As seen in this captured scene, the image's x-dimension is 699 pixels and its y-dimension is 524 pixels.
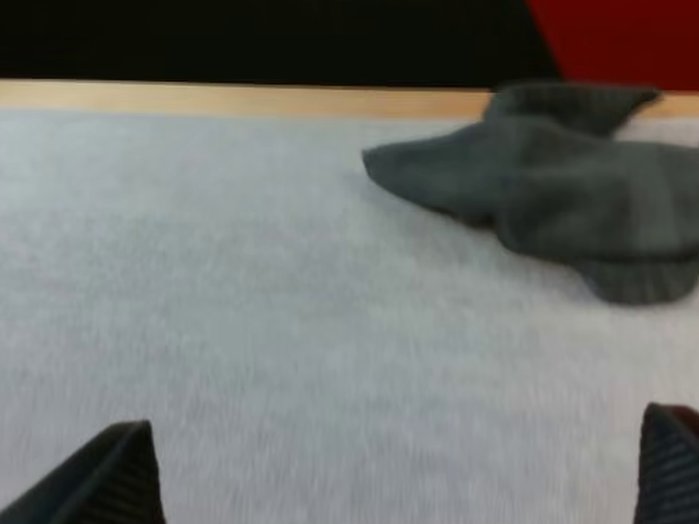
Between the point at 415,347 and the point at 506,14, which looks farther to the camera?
the point at 506,14

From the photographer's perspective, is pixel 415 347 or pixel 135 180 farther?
pixel 135 180

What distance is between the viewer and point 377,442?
1.634ft

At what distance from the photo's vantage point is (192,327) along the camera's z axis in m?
0.592

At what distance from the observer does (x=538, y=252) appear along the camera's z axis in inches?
22.00

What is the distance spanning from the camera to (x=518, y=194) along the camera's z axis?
55.0 cm

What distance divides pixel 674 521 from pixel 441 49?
2.940 ft

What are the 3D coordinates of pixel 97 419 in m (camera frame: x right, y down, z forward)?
(-0.165, 0.103, 0.553)

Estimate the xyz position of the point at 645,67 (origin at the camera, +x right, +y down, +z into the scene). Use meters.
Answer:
(0.304, -0.200, 0.879)

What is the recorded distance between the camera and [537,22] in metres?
0.893

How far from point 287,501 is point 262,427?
5.5 cm

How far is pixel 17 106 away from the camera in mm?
833

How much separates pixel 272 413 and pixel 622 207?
0.846 ft

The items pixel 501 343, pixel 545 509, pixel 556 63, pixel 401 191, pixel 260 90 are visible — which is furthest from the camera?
pixel 556 63

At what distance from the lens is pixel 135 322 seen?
1.989 ft

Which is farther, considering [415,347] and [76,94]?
[76,94]

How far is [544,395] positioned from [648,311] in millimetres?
89

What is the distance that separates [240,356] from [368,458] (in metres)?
0.122

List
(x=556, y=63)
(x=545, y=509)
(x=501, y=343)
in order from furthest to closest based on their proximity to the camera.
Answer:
(x=556, y=63), (x=501, y=343), (x=545, y=509)

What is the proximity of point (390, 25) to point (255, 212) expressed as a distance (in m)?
0.381

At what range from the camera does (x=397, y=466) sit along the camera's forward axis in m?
0.485

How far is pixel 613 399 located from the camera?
0.486 m

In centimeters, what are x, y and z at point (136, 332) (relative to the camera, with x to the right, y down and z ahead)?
(-15.1, 5.0, 59.9)
